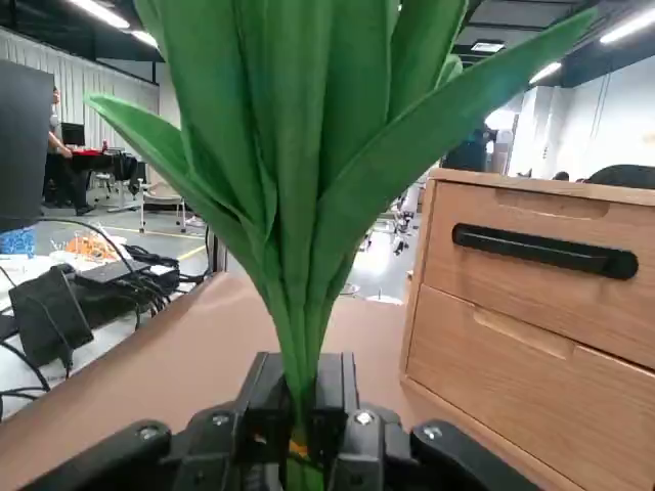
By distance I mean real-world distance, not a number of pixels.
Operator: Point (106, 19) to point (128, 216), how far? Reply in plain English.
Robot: The distance separating point (106, 19) and point (128, 216) is roughly 3.03 m.
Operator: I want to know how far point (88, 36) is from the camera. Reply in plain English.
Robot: The range from the camera to point (88, 36) is 6.20 m.
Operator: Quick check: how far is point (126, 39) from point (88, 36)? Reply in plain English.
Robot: The actual distance between point (126, 39) and point (88, 36) is close to 0.57 m.
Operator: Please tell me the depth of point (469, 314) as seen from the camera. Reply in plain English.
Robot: The picture puts point (469, 314) at a depth of 0.52 m.
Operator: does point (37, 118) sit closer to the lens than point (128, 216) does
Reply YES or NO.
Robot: YES
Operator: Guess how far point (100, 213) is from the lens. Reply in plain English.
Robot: The camera sees point (100, 213) at a depth of 5.68 m.
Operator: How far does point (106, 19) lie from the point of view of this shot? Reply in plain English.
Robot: Measured from the camera, point (106, 19) is 5.92 m away.
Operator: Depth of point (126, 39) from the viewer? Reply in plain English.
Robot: From the lens, point (126, 39) is about 6.26 m away.
